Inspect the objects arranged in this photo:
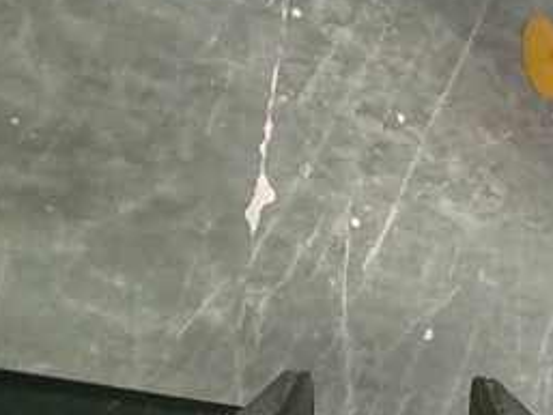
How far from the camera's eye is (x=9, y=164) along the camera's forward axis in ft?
1.403

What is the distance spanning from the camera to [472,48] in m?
0.684

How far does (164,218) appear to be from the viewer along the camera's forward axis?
0.478 meters

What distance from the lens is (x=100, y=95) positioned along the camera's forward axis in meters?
0.463

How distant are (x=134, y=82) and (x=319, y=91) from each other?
138 mm

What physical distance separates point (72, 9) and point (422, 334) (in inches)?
12.56

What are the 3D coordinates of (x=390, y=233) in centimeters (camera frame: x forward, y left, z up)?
(59.3, -8.1, -1.8)

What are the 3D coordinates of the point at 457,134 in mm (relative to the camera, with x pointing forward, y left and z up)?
(658, -142, 58)

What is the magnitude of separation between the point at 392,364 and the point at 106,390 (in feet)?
0.700

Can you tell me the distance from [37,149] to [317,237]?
18.7 cm

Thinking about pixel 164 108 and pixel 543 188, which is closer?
pixel 164 108

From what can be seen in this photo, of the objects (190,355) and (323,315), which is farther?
(323,315)

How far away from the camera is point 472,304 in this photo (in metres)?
0.645

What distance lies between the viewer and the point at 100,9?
1.541 ft

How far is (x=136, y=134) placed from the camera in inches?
18.64

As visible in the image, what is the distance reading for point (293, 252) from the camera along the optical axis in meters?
0.535

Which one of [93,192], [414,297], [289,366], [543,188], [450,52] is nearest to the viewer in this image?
[93,192]

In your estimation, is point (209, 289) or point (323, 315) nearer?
point (209, 289)

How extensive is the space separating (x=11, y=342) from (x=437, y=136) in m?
0.356

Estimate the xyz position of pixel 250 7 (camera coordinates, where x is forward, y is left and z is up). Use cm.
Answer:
(53.7, 1.4, 12.2)

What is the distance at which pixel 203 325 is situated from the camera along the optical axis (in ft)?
1.589

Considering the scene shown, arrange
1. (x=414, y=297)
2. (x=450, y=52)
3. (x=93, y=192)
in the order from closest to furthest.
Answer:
(x=93, y=192) → (x=414, y=297) → (x=450, y=52)

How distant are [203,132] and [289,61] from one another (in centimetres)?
8.7
